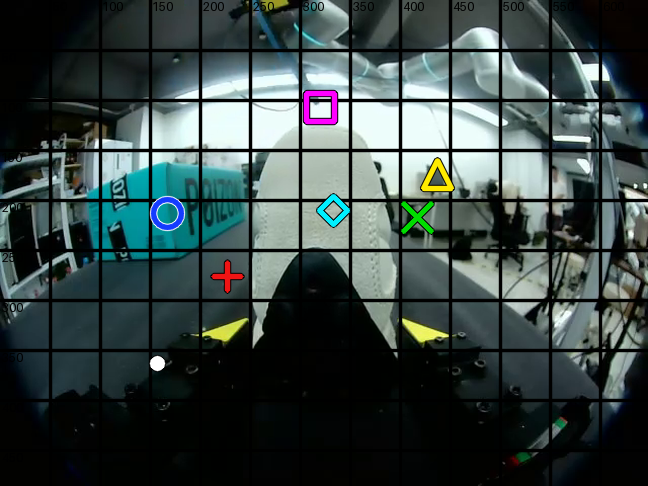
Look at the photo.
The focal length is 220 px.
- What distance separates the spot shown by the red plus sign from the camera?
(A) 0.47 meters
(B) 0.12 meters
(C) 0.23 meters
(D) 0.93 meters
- C
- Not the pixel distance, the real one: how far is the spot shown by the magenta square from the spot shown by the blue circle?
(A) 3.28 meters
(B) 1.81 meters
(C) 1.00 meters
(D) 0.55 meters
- A
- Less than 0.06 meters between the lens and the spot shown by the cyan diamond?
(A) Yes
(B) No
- B
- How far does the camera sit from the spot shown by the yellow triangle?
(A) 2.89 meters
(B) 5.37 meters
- A
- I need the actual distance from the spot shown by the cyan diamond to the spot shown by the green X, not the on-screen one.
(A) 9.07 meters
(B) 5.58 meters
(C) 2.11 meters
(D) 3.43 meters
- D
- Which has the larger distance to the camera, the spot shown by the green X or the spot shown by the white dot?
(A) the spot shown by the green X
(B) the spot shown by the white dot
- A
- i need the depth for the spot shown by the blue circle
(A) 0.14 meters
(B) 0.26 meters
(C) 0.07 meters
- B
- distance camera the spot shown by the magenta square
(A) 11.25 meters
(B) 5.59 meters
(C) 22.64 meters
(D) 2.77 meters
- D
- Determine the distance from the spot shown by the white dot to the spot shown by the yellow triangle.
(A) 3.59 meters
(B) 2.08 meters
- A
